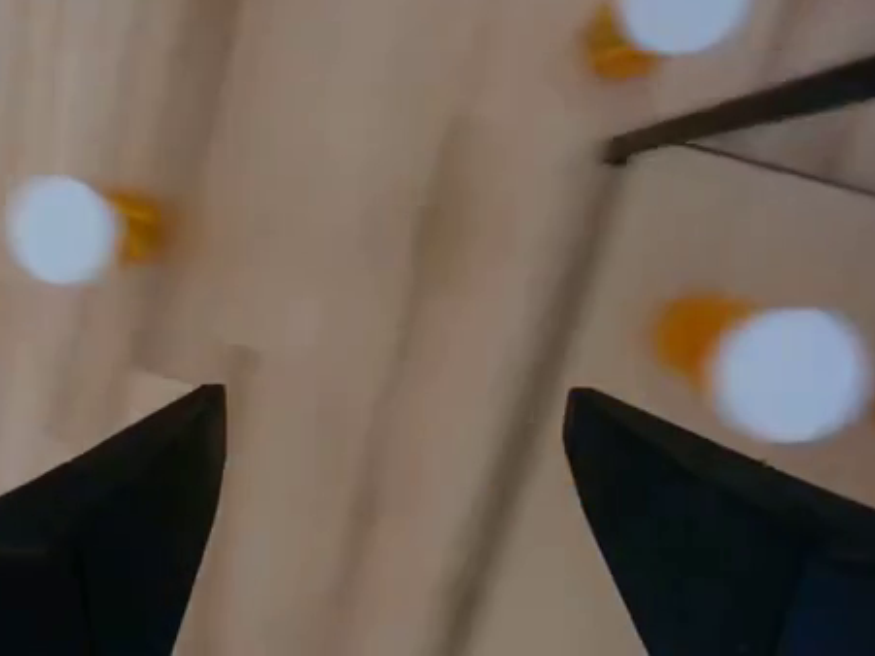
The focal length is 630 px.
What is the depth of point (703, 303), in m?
0.255
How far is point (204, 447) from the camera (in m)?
0.090
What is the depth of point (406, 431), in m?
0.332
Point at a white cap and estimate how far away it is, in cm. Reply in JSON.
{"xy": [788, 367], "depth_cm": 20.7}
